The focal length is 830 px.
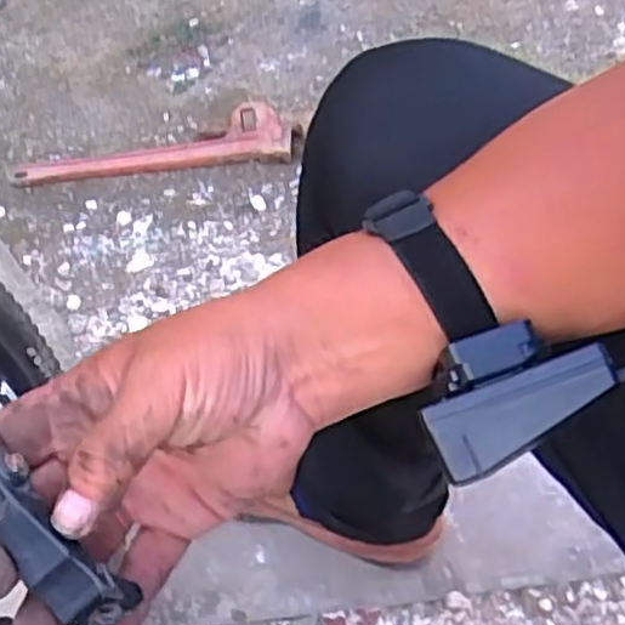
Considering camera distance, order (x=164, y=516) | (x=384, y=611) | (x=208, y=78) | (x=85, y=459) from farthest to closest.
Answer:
(x=208, y=78) > (x=384, y=611) > (x=164, y=516) > (x=85, y=459)

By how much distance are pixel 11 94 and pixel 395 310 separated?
958 mm

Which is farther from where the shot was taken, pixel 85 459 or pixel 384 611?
pixel 384 611

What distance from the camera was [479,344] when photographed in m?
0.32

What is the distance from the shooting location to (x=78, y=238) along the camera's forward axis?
3.270 ft

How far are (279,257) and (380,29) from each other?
0.41 meters

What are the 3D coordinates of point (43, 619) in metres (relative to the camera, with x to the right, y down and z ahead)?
(-0.093, 0.105, 0.278)

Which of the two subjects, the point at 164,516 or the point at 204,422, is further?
the point at 164,516

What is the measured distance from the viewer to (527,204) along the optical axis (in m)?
0.33

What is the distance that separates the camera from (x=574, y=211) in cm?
33.0

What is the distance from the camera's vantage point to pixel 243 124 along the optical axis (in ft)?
3.41

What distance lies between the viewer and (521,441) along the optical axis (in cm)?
32.1

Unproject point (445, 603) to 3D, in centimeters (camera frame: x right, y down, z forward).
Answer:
(10.8, 24.5, 73.7)

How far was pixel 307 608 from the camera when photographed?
0.74 metres

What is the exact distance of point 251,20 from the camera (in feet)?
3.92

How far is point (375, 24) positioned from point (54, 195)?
0.50 metres

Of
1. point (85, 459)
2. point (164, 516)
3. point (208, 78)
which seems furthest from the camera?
point (208, 78)

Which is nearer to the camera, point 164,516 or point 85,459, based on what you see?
point 85,459

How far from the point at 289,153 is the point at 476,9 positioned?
0.37 metres

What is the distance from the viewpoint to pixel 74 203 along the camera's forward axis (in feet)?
3.34

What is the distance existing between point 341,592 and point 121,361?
0.50 metres

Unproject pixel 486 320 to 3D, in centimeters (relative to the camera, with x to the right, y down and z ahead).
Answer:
(6.6, 0.3, 33.8)
